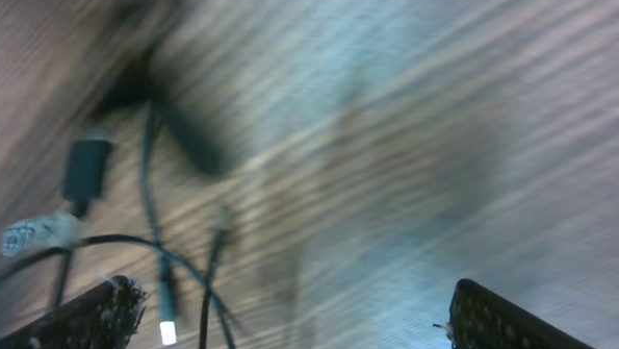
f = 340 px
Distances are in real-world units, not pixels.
Measure the spot at 165,51 to the spot at 306,171, straight line. Use a full sentence.
=> The estimated distance from the spot at 306,171 to the spot at 165,51 is 10.2 cm.
In this photo, does the spot at 165,51 lie less than 30 cm from the point the shot was taken from?
=> yes
Can you tell how far the spot at 355,288 is from the camera? Use a full sentence.
=> Seen from the camera, the spot at 355,288 lies at a depth of 18.6 cm.
what depth is the spot at 599,280 at
Use a full sentence.
=> The camera's distance to the spot at 599,280 comes out to 16.1 cm.
How far does the spot at 183,201 lie from the point of view of this shot? Use a full sentence.
=> The estimated depth of the spot at 183,201 from the camera is 19.8 cm.
What distance is there between the spot at 355,288 and the spot at 157,144? Use a full sentence.
=> The distance of the spot at 355,288 from the spot at 157,144 is about 13.9 cm.
Find the distance between the spot at 51,30 and the camera. Use a full sentence.
=> From the viewpoint of this photo, the spot at 51,30 is 19.4 cm away.
